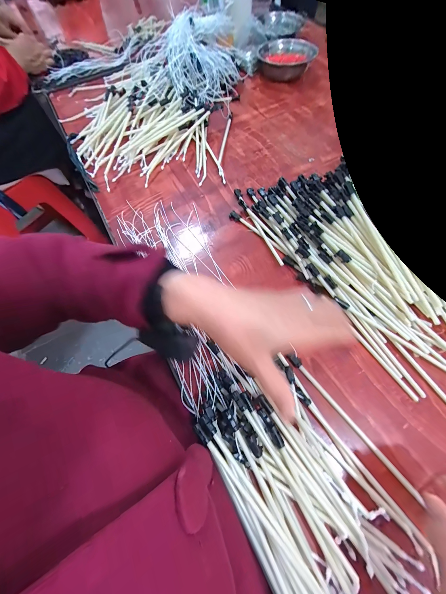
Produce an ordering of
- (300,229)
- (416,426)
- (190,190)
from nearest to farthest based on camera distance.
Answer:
(416,426)
(300,229)
(190,190)

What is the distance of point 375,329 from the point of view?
0.319 meters

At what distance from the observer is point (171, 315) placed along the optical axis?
0.201 meters

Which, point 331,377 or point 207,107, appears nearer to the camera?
point 331,377

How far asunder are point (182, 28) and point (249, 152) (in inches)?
13.03

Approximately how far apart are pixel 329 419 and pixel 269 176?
0.464 metres

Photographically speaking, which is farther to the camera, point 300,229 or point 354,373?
point 300,229

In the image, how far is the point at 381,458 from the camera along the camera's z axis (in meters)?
0.263

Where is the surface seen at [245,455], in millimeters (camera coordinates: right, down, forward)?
(26, 180, 247)

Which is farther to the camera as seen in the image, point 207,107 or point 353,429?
point 207,107

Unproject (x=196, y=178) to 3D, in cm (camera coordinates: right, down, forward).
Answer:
(-5.9, -25.8, 47.4)

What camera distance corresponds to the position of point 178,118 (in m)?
0.501

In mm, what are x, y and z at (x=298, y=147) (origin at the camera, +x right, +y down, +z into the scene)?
(175, -348, 505)

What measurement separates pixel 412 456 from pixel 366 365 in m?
0.109

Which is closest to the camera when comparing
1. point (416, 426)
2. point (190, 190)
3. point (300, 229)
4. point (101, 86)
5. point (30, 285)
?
point (30, 285)

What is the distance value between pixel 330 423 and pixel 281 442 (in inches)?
3.43

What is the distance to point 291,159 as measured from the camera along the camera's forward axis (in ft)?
1.603

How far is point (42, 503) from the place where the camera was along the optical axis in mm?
104

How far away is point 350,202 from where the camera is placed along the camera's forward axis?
1.134 feet

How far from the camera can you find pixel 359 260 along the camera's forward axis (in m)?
0.329

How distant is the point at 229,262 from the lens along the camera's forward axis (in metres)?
0.388

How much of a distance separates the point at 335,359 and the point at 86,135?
0.707 metres

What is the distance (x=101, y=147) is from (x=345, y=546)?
0.787 m
